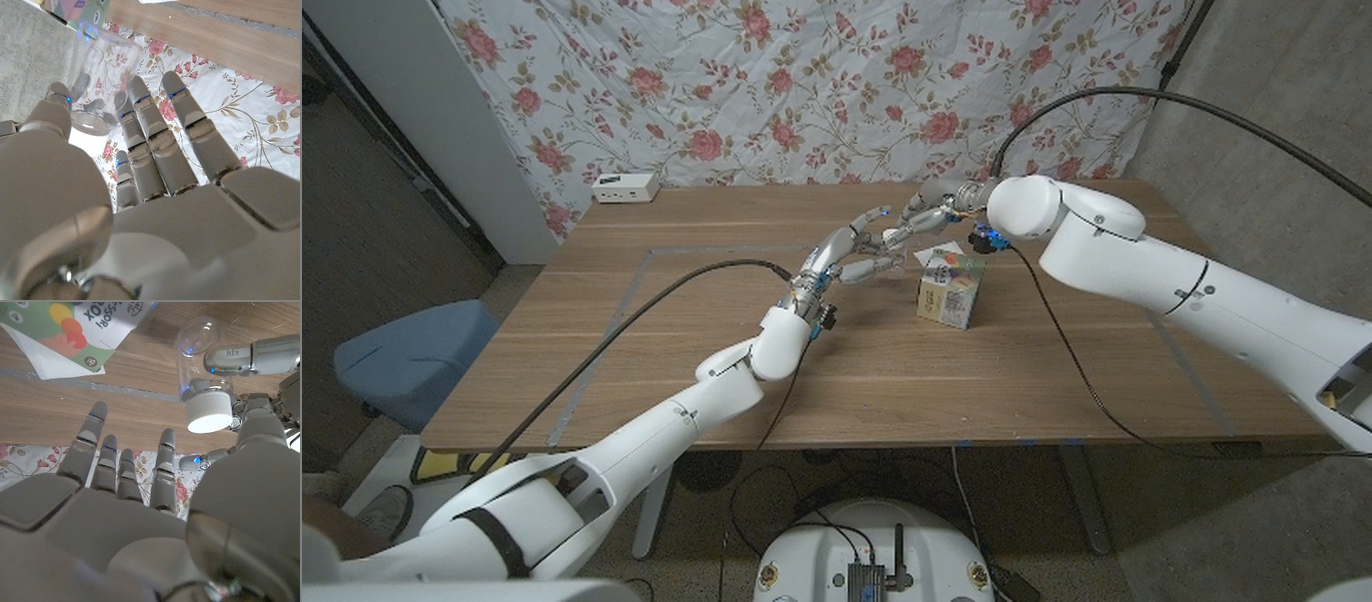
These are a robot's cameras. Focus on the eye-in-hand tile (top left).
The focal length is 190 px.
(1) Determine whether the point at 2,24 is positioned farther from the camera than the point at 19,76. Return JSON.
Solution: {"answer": false}
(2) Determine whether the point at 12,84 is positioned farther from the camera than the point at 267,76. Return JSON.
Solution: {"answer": true}
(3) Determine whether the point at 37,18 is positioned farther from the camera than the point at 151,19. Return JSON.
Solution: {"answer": true}
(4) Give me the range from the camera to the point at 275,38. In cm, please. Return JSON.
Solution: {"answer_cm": 26.2}
